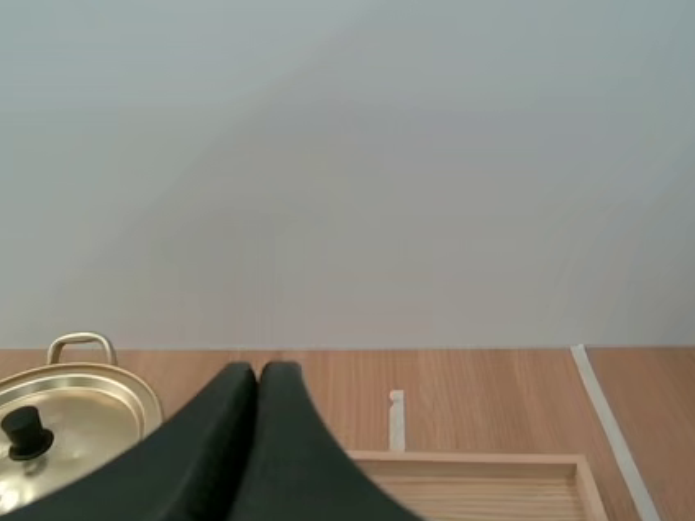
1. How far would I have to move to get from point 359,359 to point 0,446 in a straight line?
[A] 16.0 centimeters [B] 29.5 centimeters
[B] 29.5 centimeters
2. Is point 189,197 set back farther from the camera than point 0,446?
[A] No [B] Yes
[B] Yes
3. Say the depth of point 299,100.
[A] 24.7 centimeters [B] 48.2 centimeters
[B] 48.2 centimeters
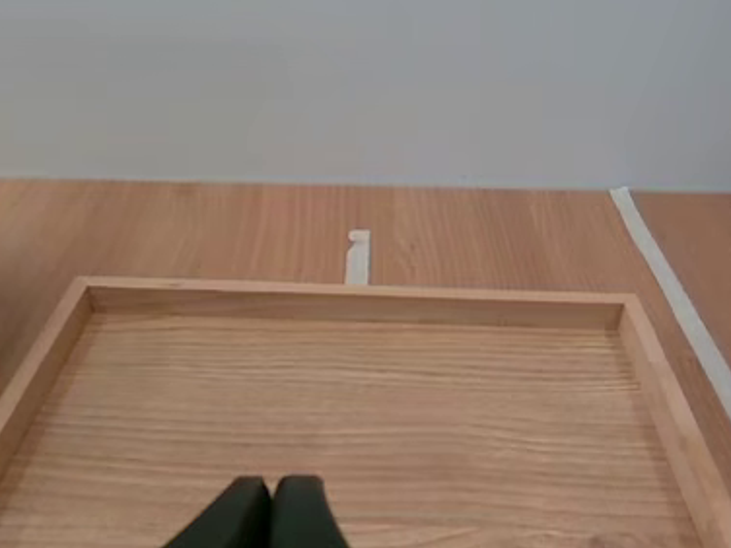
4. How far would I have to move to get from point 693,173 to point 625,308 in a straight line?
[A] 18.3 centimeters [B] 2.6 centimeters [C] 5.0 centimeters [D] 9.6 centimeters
[A] 18.3 centimeters
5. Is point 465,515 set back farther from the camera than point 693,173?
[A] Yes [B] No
[B] No
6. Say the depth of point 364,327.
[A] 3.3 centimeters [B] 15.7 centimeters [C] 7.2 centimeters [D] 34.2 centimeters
[D] 34.2 centimeters
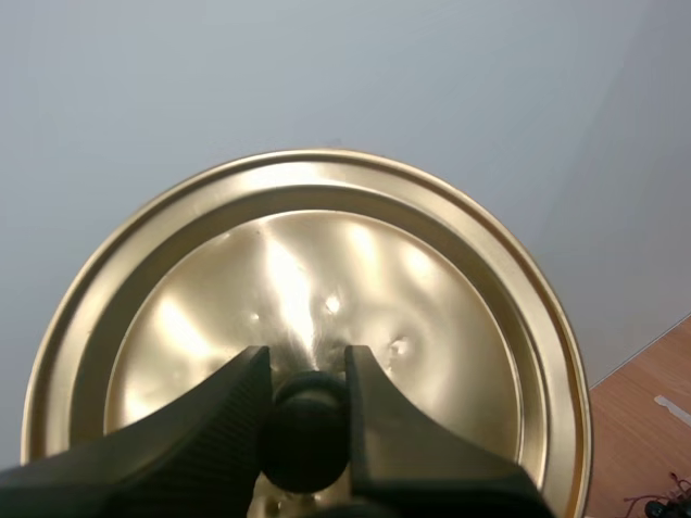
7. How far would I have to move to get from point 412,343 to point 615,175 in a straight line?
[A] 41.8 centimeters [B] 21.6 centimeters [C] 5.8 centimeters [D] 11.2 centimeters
[A] 41.8 centimeters
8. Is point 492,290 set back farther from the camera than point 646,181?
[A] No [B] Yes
[A] No
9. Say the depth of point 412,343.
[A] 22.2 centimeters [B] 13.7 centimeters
[B] 13.7 centimeters
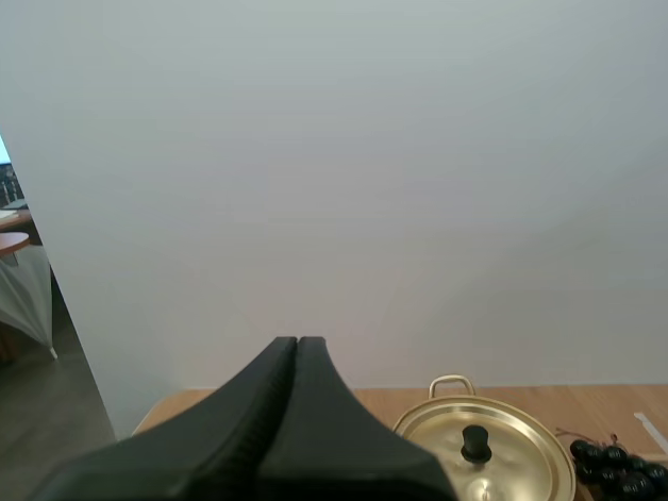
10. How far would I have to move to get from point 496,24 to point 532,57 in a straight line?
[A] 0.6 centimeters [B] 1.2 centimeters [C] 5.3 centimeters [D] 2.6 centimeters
[C] 5.3 centimeters
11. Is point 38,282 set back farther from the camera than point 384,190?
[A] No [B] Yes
[B] Yes
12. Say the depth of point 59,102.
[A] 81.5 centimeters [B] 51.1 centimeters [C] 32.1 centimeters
[B] 51.1 centimeters
